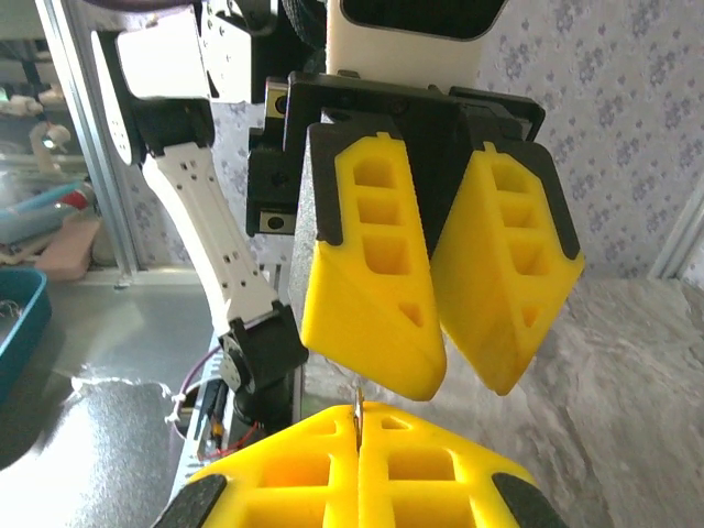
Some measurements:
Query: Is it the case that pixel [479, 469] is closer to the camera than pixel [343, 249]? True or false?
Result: True.
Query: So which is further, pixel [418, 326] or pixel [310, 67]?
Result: pixel [310, 67]
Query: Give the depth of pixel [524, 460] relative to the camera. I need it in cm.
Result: 48.2
